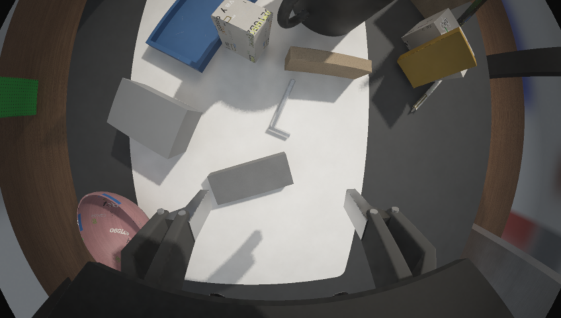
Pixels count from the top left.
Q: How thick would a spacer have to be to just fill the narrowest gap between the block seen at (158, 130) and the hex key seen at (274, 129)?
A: ~7 cm
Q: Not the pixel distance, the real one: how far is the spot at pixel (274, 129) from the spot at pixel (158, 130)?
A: ~11 cm
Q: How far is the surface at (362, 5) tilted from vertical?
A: ~2 degrees
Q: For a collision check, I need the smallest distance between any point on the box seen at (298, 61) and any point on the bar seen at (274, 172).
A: ~9 cm
